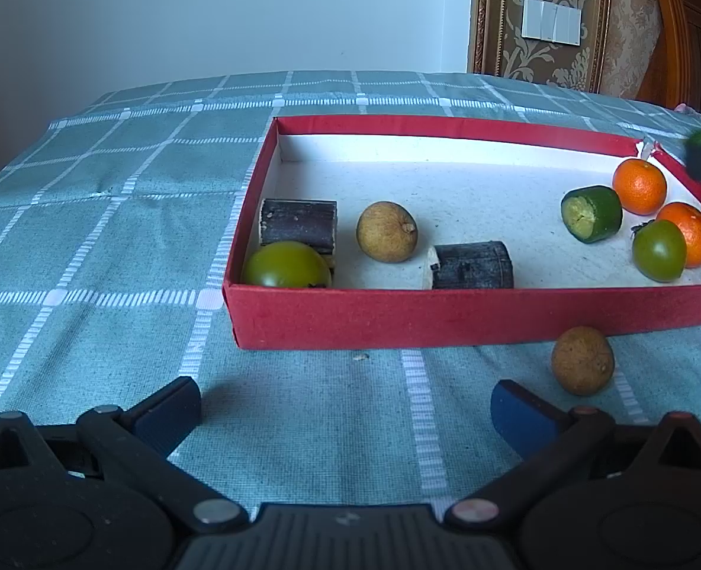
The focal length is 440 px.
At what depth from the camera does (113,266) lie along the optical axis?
217mm

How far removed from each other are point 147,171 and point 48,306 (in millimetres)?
152

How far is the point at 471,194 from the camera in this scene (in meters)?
0.275

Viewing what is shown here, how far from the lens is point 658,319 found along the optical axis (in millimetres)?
171

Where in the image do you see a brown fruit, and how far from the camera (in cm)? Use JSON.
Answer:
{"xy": [386, 231], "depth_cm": 20.0}

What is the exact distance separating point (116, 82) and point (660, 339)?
2.803ft

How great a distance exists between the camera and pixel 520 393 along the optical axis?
0.397ft

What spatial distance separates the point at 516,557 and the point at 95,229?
0.914ft

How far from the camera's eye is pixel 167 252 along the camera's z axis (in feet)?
0.748

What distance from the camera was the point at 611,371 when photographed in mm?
145

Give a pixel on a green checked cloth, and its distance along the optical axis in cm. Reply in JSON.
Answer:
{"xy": [63, 233], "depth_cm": 24.3}

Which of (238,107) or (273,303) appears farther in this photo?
(238,107)

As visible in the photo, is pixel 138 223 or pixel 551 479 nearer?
pixel 551 479

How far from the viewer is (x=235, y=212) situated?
10.30 inches

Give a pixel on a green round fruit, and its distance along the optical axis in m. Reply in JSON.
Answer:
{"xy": [659, 250], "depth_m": 0.198}

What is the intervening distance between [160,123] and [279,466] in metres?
0.393

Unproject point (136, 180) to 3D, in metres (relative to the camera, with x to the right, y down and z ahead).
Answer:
(-0.158, -0.077, 0.294)

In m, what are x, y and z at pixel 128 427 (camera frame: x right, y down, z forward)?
(-0.052, 0.034, 0.091)

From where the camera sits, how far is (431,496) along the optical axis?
12.7cm

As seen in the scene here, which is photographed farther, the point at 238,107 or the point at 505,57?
the point at 505,57
